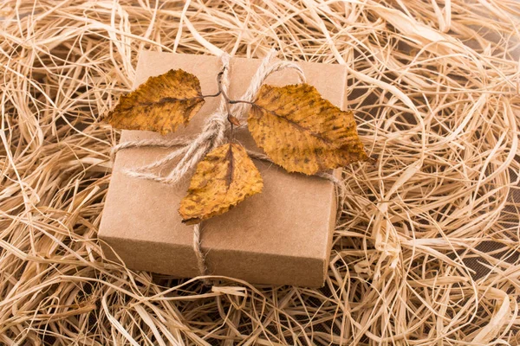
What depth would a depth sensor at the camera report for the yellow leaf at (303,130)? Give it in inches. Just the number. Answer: 19
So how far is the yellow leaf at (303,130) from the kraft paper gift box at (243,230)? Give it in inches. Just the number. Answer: 2
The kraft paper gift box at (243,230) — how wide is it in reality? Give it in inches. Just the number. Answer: 4
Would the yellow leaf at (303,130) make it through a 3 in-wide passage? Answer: Yes
